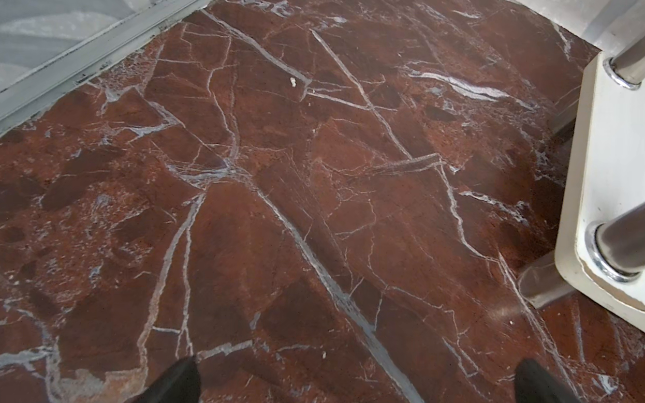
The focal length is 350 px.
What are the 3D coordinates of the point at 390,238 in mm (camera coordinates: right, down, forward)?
(45, 22, 222)

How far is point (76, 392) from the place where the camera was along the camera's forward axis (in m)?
0.168

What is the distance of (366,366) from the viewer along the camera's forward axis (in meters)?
0.187

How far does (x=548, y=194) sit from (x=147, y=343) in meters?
0.283

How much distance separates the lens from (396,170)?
0.247 metres

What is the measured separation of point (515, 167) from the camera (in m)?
0.267

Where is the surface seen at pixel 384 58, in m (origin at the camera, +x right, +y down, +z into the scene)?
(0.056, -0.120, 0.301)

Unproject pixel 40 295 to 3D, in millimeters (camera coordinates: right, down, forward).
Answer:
(-131, 41, 183)

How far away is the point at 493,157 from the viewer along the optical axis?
0.879 feet

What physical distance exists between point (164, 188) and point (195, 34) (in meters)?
0.128

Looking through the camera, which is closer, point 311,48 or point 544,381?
point 544,381

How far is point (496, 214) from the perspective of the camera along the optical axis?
24.3 cm

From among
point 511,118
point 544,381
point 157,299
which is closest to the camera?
point 544,381

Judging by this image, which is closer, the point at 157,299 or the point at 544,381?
the point at 544,381

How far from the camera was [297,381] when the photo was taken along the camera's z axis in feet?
0.591

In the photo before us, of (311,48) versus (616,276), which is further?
(311,48)

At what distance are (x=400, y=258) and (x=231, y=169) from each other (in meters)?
0.118

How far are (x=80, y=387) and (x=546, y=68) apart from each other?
1.416ft

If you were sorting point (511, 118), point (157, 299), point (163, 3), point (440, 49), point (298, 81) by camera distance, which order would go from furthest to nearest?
point (163, 3), point (440, 49), point (511, 118), point (298, 81), point (157, 299)

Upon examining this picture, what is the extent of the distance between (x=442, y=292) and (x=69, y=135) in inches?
9.41

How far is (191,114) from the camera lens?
241mm

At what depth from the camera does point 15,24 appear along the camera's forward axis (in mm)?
269

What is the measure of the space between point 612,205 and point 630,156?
0.049m
